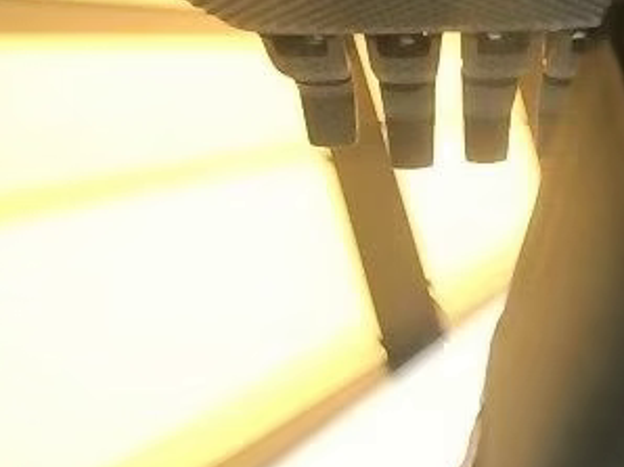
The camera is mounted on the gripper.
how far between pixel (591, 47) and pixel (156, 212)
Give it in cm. 60.7 cm
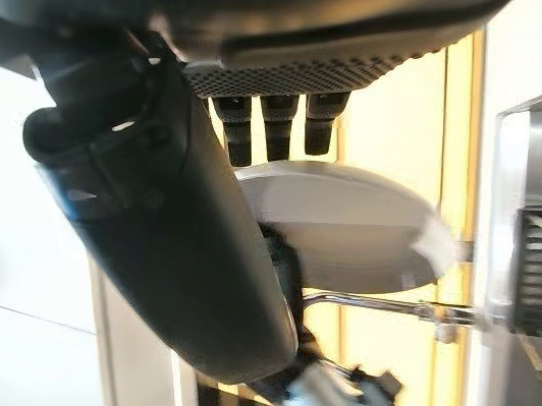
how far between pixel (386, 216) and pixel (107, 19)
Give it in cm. 14.8 cm
